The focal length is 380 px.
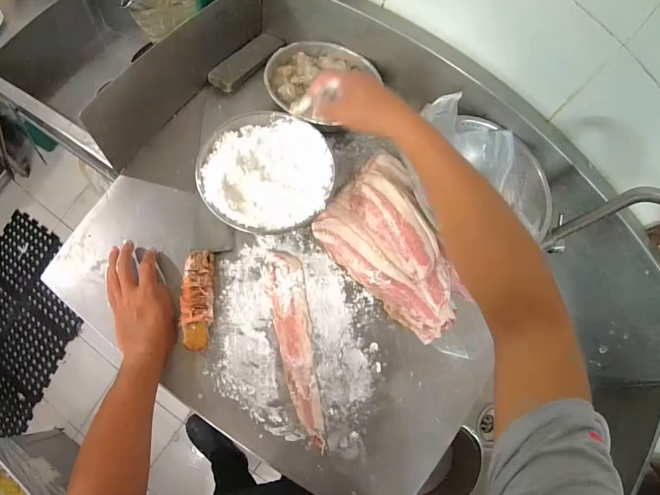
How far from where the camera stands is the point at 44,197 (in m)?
1.276

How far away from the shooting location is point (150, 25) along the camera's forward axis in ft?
1.645

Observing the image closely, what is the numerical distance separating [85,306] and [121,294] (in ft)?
0.274

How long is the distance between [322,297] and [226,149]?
0.741 feet

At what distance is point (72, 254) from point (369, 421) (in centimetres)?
47.1

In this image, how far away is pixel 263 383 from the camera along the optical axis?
1.458 feet

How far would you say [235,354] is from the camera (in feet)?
1.470

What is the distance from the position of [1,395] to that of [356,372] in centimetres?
146.6

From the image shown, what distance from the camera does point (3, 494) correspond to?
0.624 meters

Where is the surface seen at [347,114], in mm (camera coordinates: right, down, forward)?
(22, -137, 377)

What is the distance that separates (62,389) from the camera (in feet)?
3.465

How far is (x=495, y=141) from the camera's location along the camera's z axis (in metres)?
0.507

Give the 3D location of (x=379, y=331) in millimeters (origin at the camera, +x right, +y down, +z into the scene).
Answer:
(67, 109, 494)

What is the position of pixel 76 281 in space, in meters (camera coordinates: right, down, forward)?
(-0.345, 0.039, 0.436)

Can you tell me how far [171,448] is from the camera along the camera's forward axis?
42.91 inches

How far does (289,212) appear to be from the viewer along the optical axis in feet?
1.481

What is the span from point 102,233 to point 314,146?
0.316 metres
